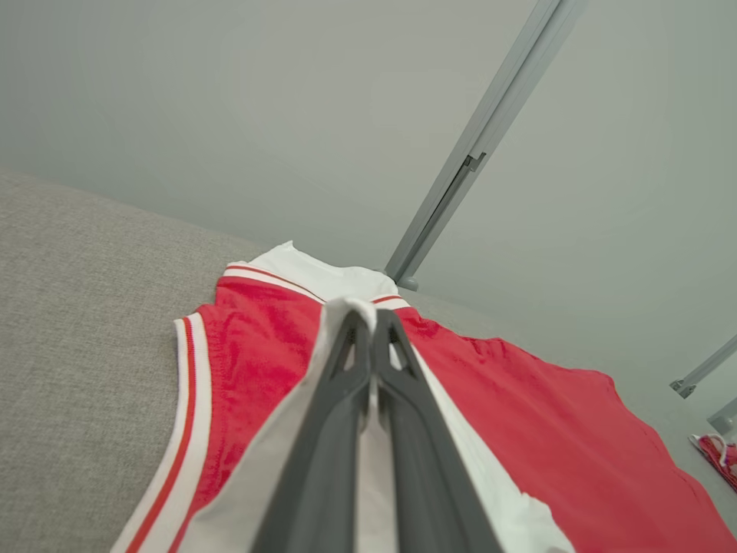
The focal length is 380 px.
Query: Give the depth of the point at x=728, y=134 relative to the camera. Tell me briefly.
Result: Estimated at 61.3 cm.
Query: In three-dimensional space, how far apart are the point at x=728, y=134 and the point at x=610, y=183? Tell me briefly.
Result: Estimated: 22.1 cm.
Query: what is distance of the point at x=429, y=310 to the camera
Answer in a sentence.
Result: It's roughly 38.2 cm from the lens.
